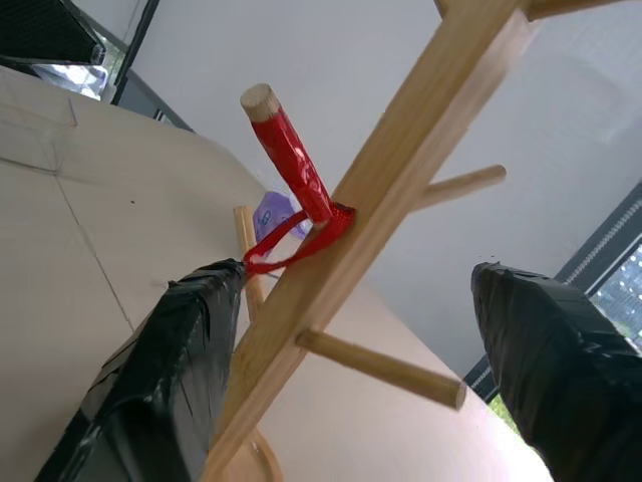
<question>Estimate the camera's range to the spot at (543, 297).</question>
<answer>7.3 cm</answer>
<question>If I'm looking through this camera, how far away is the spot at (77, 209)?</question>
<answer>35.3 cm</answer>
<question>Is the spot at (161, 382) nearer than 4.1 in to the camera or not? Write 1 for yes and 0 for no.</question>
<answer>1</answer>
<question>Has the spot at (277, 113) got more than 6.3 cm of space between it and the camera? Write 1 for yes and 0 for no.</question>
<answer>1</answer>
